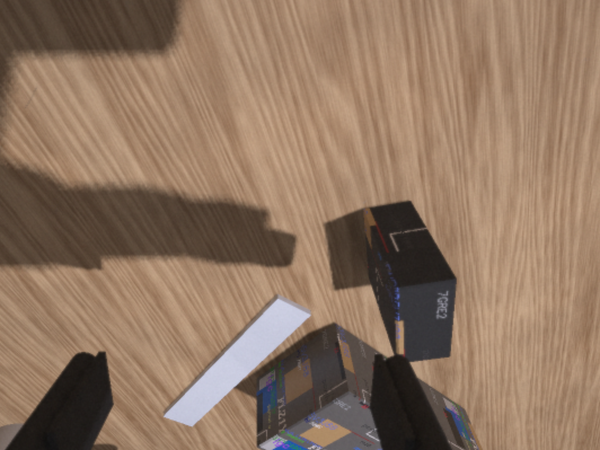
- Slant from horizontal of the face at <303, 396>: 90 deg
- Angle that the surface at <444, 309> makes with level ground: 0 deg
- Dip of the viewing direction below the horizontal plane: 55 deg
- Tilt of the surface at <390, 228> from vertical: 0 deg
